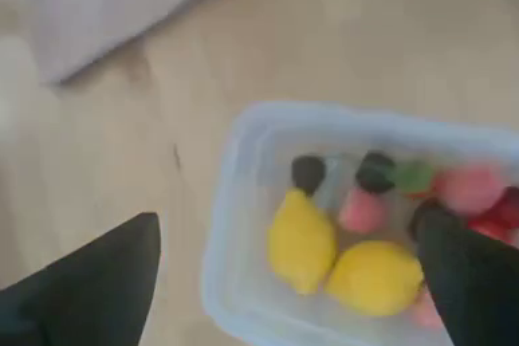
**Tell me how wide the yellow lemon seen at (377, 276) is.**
4 centimeters

